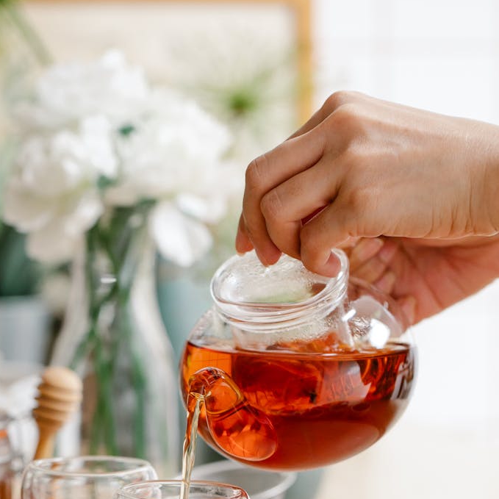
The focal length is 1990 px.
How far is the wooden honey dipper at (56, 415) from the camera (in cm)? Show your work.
Endpoints: (64, 367), (45, 458)
Real size ≈ 5.3 cm
Apparent size = √((64 - 45)² + (458 - 367)²) = 93 px
Distance = focal length × real size / apparent size = 1990 × 5.3 / 93 = 113.4 cm
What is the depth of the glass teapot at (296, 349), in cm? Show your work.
Endpoints: (181, 361), (414, 361)
Real size ≈ 11.4 cm
Apparent size = 414 - 181 = 233 px
Distance = focal length × real size / apparent size = 1990 × 11.4 / 233 = 97.4 cm
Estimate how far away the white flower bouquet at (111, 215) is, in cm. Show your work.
Endpoints: (162, 89), (93, 453)
Real size ≈ 23.8 cm
Apparent size = √((162 - 93)² + (453 - 89)²) = 370 px
Distance = focal length × real size / apparent size = 1990 × 23.8 / 370 = 128.0 cm
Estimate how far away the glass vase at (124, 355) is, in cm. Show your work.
Endpoints: (119, 206), (158, 474)
Real size ≈ 17.6 cm
Apparent size = √((158 - 119)² + (474 - 206)²) = 271 px
Distance = focal length × real size / apparent size = 1990 × 17.6 / 271 = 129.2 cm
